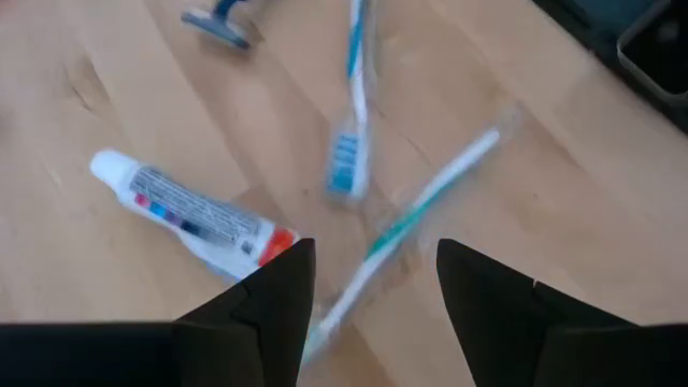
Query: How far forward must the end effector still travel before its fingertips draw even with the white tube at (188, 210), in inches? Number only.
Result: 1.6
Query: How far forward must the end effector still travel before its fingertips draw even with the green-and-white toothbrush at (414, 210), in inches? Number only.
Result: 2.4
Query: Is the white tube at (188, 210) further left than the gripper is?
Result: Yes.
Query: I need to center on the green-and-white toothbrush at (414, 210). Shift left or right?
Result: right
